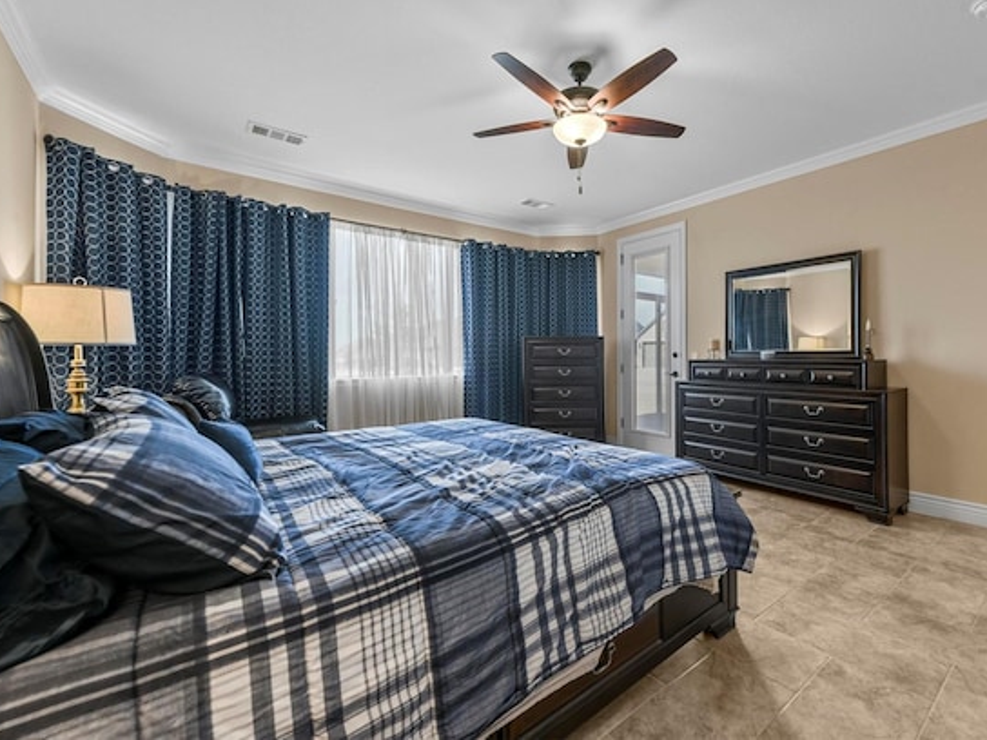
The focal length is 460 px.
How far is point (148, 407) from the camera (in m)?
1.408
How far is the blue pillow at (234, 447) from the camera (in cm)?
162.8
